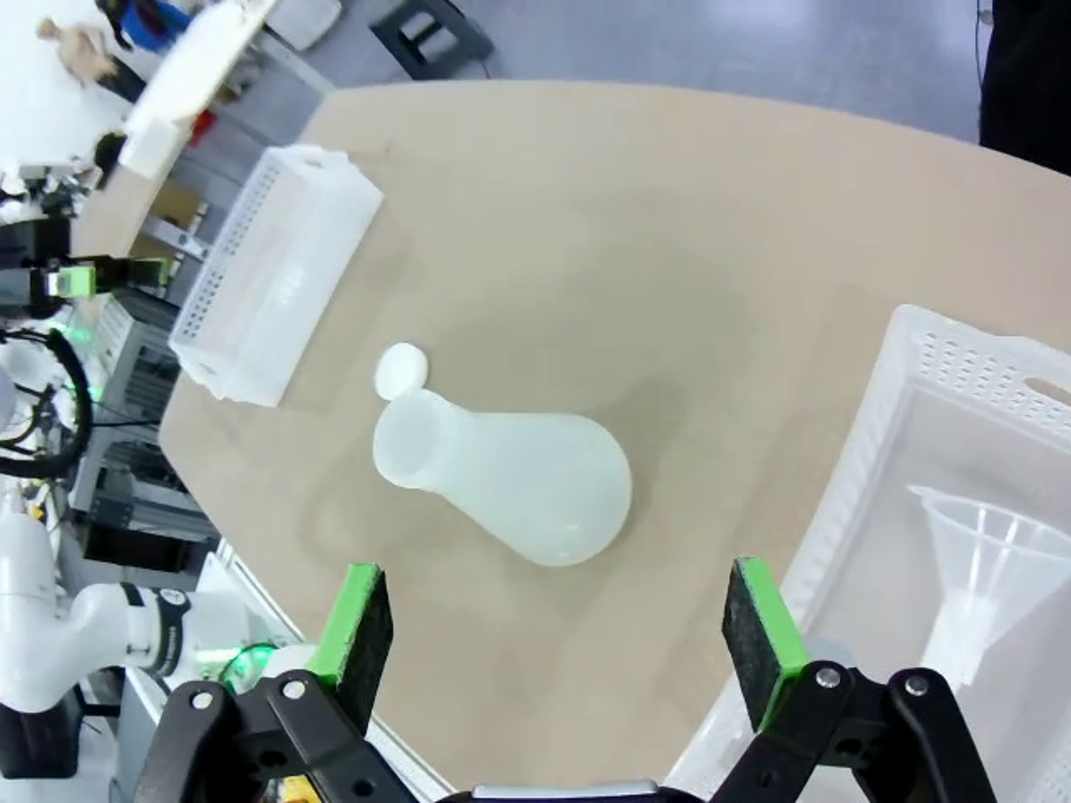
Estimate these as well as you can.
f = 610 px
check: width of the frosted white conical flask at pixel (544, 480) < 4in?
Yes
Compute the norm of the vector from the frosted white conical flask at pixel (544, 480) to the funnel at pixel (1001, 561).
About 10.7in
